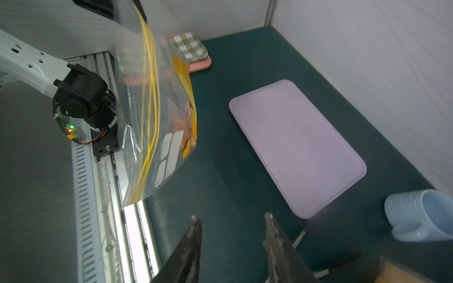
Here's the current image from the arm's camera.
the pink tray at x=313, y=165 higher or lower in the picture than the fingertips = higher
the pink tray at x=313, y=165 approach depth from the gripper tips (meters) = 0.31
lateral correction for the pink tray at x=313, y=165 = right
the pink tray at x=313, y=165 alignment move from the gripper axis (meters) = right by 0.23; down by 0.18
